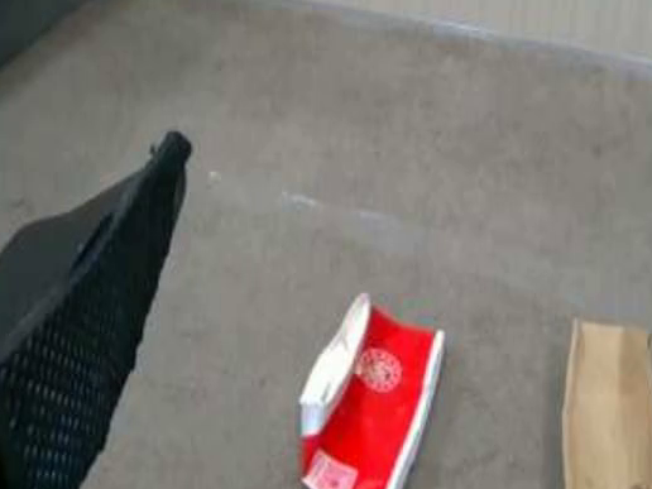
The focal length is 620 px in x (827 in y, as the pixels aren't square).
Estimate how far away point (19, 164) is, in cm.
74.4
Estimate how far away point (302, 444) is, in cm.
48.1
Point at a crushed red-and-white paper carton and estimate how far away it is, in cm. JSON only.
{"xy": [372, 386], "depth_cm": 52.4}
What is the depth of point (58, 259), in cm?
9.1
